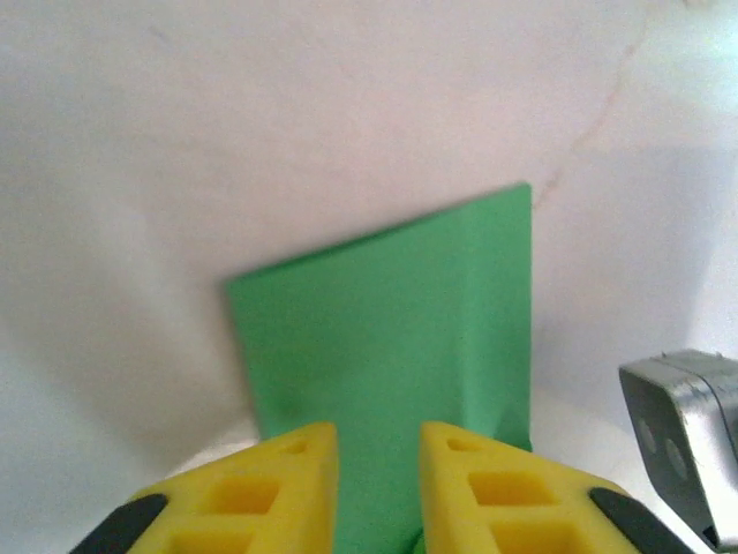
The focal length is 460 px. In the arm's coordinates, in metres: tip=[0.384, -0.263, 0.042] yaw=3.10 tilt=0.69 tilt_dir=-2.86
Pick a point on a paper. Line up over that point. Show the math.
Paper: at (392, 312)
Where the gripper would land: (321, 403)
Gap right in the image ≈ 0.021 m
Gap up in the image ≈ 0.019 m
Image right, in the arm's axes = (cos(yaw), sin(yaw)) = (cos(3.10), sin(3.10)) = (-0.999, 0.042)
Image up, in the arm's axes = (-sin(yaw), cos(yaw)) = (-0.042, -0.999)
Move = gap right × image right + gap up × image up = 0.021 × (-0.999, 0.042) + 0.019 × (-0.042, -0.999) = (-0.022, -0.018) m
Goal = tip + move = (0.384, -0.263) + (-0.022, -0.018) = (0.362, -0.281) m
Distance to move = √((-0.022)² + (-0.018)²) = 0.028 m
Lined up before moving (within 0.02 m)? 0.028 ≥ 0.02, so no
